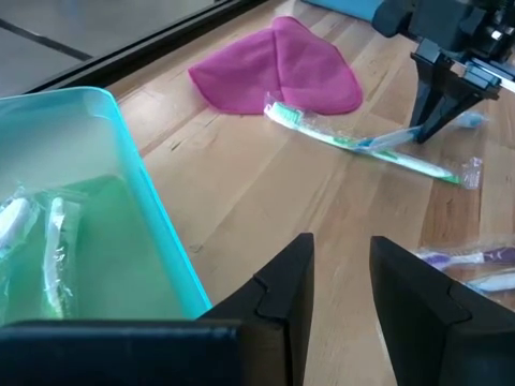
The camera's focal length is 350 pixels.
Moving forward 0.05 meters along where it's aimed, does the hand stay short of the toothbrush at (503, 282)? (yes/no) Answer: yes
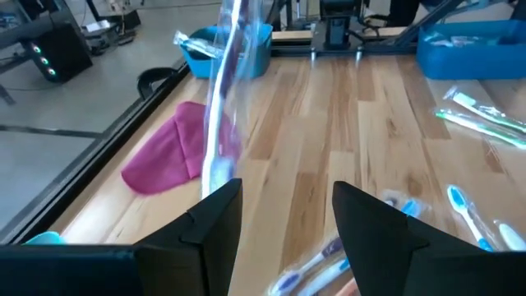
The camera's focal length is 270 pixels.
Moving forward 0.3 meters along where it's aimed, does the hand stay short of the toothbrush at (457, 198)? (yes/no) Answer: no
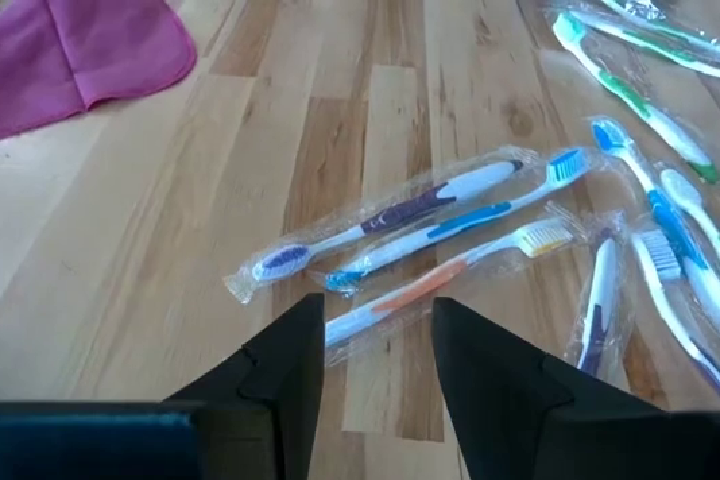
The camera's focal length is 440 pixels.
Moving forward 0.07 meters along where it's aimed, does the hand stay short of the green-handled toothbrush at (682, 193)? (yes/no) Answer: yes
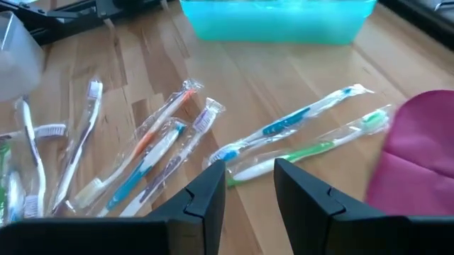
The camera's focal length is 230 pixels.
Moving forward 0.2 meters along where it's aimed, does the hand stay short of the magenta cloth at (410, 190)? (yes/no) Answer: no
